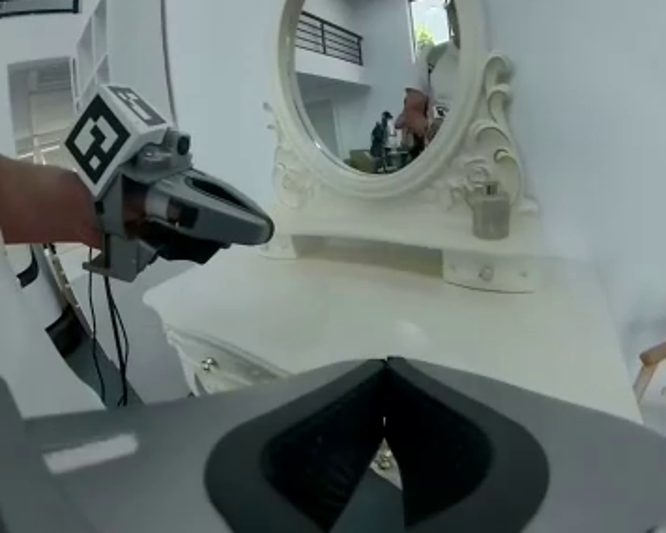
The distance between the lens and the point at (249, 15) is 67.9cm.
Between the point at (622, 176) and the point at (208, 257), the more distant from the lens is the point at (622, 176).
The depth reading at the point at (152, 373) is 127.9cm.
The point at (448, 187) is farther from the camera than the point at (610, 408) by 34.1cm.
